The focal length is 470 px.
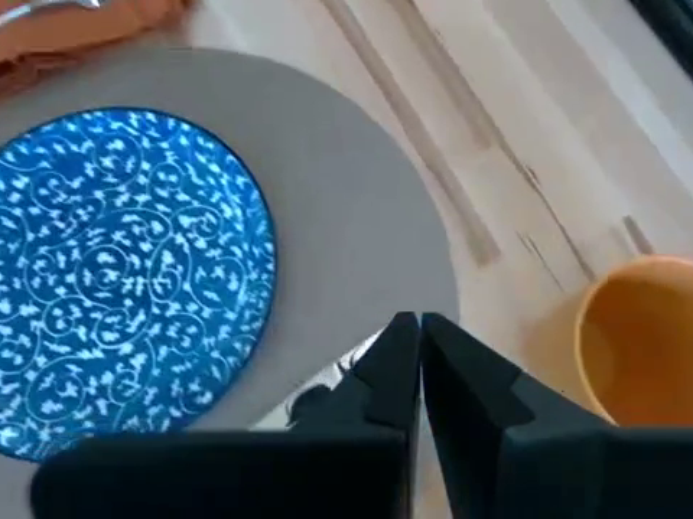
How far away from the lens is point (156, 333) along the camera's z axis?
11.00 inches

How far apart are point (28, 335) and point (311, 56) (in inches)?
9.79

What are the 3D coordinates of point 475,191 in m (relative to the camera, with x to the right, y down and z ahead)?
(0.083, -0.044, 0.296)

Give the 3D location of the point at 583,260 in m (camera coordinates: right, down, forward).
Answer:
(0.146, 0.000, 0.280)

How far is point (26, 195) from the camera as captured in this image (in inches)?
12.01

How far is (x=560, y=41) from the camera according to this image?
0.320 m

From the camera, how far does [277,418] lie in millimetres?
268

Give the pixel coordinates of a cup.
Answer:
(677,339)

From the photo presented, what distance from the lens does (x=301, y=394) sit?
0.886ft

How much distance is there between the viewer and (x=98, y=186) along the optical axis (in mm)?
304

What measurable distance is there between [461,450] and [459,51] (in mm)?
311

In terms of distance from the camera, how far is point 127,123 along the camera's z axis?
31.1 cm

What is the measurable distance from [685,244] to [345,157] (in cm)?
22.0

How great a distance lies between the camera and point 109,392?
27.2 centimetres

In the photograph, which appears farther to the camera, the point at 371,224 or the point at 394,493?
the point at 371,224

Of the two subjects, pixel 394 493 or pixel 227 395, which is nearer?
pixel 394 493

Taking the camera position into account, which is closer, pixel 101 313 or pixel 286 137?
pixel 101 313

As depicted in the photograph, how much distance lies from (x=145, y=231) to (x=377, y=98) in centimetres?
17.2
